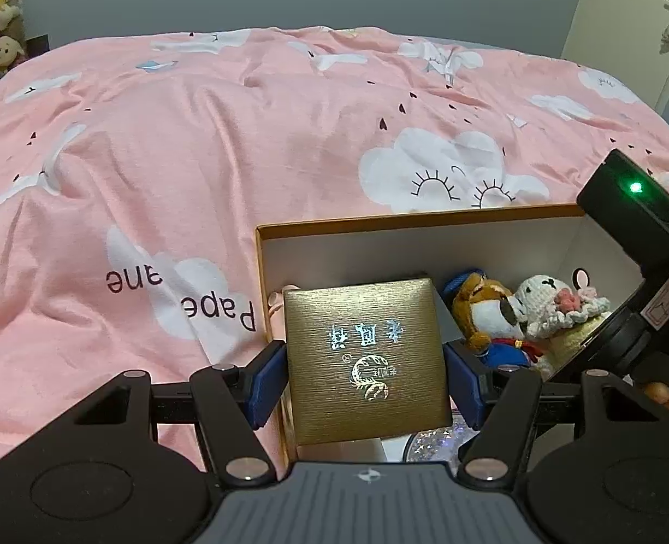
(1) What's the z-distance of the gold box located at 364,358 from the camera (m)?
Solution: Approx. 0.137 metres
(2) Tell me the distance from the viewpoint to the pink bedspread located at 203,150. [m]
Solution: Approx. 0.360 metres
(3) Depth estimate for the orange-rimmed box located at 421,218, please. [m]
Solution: Approx. 0.285 metres
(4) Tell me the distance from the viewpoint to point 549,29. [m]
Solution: Approx. 1.891 metres
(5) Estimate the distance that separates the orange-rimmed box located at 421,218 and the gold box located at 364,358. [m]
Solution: Approx. 0.170 metres
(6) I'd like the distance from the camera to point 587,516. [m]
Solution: Approx. 0.041 metres
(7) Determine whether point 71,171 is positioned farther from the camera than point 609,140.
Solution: No
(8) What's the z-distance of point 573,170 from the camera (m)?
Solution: Approx. 0.522 metres
